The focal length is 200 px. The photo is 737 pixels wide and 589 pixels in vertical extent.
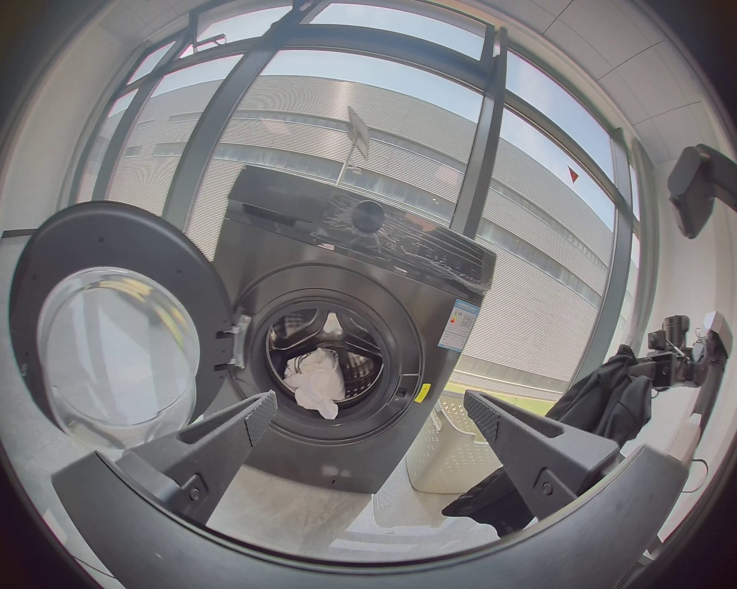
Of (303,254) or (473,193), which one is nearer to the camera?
(303,254)

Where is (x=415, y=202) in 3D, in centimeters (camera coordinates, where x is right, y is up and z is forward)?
(22.8, 43.3, 88.5)

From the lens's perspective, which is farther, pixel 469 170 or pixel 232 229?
pixel 469 170

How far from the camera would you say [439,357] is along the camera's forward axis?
0.423m

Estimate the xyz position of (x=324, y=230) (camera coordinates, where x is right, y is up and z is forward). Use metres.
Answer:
(-0.079, 0.117, 0.354)

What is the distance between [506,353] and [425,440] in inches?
27.21

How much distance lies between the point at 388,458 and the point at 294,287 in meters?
0.521

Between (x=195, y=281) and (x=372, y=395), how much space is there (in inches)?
17.38

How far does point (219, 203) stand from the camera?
881mm

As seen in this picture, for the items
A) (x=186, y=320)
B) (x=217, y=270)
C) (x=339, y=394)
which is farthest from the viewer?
(x=339, y=394)

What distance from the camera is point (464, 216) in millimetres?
793

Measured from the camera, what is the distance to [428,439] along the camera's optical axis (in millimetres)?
592

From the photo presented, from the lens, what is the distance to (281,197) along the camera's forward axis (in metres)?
0.338

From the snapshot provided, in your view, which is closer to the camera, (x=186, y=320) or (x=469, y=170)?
(x=186, y=320)

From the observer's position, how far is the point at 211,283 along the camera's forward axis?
0.922 feet

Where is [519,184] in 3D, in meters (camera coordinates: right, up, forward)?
(0.778, 0.564, 0.790)

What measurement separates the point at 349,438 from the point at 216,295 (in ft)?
1.501

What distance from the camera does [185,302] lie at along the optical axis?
0.248m

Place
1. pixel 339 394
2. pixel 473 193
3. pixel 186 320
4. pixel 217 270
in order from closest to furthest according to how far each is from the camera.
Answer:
pixel 186 320
pixel 217 270
pixel 339 394
pixel 473 193

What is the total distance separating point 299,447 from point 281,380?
0.206m

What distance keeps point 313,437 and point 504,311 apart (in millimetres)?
1015

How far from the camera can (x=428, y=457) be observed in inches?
21.80

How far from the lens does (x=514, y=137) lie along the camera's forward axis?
2.424 feet
